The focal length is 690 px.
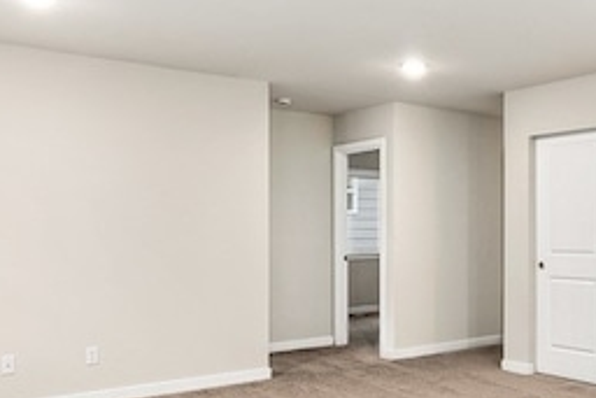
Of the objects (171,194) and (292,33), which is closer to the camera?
(292,33)

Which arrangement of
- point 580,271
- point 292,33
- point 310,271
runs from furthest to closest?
point 310,271, point 580,271, point 292,33

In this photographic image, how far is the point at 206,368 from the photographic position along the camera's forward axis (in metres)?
5.61

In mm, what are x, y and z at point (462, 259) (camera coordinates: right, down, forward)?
(1710, 627, 6894)

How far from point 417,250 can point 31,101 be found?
3.47 metres

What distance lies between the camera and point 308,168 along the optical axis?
7.42 m

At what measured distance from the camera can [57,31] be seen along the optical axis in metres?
4.68

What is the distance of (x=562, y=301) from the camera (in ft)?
17.9

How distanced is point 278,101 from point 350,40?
234cm

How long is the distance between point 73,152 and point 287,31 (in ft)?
6.05

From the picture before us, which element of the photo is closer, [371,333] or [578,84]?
[578,84]

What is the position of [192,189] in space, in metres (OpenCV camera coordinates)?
(-0.78, -0.06, 5.63)

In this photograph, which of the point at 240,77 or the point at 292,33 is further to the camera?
the point at 240,77

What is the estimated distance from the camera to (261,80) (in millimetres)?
5889

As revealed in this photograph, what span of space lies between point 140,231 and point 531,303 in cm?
324

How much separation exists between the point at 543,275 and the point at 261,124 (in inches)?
107

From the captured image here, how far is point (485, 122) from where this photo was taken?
7254 millimetres

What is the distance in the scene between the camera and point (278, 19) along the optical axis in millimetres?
4175

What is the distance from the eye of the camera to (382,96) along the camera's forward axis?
20.9 feet

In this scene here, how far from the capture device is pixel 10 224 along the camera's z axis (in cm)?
500

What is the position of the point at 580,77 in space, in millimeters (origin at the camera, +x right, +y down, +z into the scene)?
(2283, -976, 5288)

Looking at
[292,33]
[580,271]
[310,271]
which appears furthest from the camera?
[310,271]

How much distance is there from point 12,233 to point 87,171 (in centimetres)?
64
